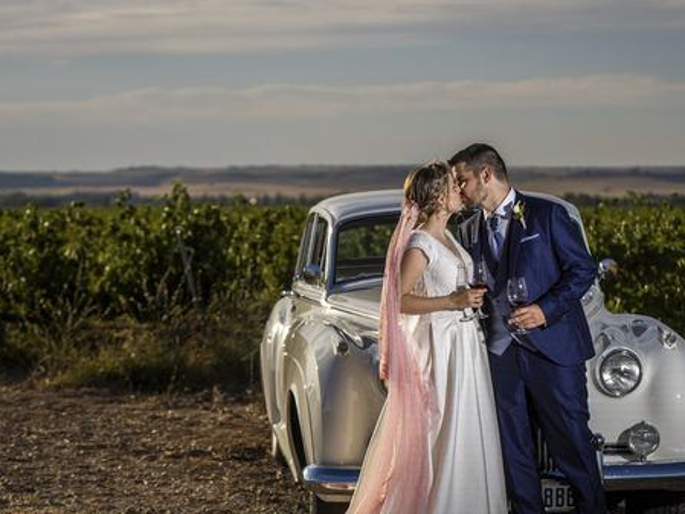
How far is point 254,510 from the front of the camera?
9.41 meters

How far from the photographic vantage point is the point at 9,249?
18890mm

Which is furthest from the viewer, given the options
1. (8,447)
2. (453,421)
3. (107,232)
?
(107,232)

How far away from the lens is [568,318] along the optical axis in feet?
25.2

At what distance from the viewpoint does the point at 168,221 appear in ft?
63.1

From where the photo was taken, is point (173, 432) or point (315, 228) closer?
point (315, 228)

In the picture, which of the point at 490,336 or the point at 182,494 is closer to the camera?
the point at 490,336

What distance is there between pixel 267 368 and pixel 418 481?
3.21 m

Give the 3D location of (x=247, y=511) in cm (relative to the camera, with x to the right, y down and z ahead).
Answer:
(-58, 156, 937)

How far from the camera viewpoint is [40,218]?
19567mm

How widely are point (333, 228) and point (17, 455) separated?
138 inches

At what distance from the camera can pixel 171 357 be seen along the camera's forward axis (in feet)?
51.1

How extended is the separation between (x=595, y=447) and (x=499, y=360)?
2.19ft

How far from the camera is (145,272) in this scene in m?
19.0

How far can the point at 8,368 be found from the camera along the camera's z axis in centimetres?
1738

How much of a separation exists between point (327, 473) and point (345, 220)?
7.78 ft

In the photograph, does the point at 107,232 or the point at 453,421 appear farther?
the point at 107,232

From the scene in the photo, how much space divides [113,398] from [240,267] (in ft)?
15.2

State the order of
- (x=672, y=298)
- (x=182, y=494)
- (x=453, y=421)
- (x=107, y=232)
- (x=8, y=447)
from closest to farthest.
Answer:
1. (x=453, y=421)
2. (x=182, y=494)
3. (x=8, y=447)
4. (x=672, y=298)
5. (x=107, y=232)

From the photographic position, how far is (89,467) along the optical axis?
11.1 metres

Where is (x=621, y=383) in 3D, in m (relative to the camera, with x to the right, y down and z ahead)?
(1.45, 0.66, 7.96)

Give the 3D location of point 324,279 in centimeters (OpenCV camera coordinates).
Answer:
(-11, 14, 954)

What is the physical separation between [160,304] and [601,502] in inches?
454
